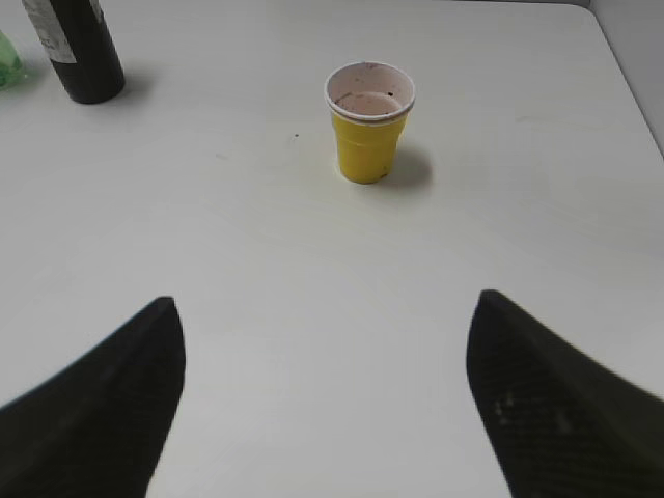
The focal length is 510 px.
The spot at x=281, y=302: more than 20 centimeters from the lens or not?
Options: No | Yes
Yes
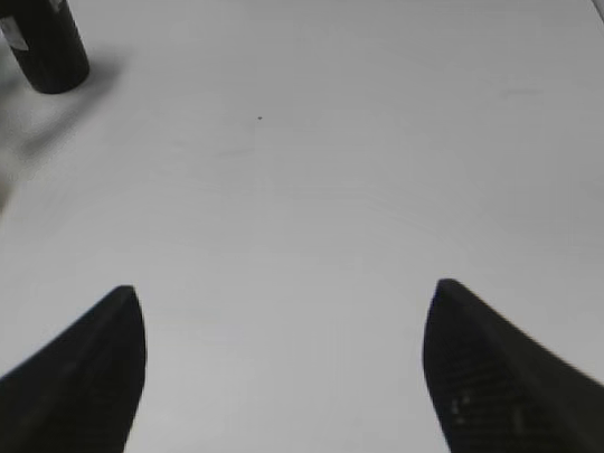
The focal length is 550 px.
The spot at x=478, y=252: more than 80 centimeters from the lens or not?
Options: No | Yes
No
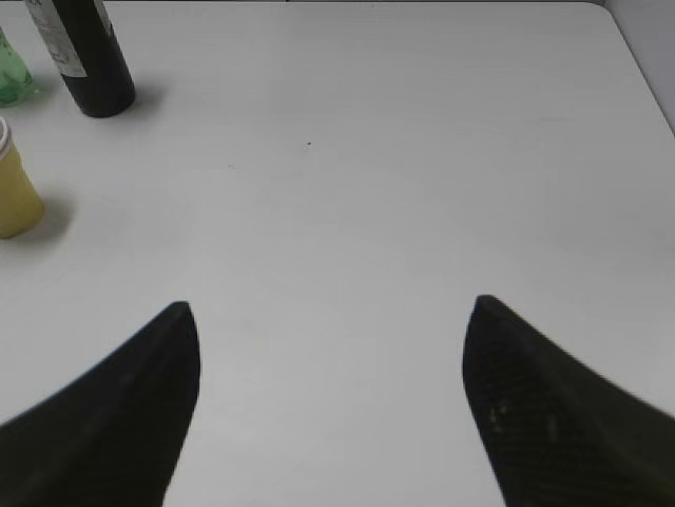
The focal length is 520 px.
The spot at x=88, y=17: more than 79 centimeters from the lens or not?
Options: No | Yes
No
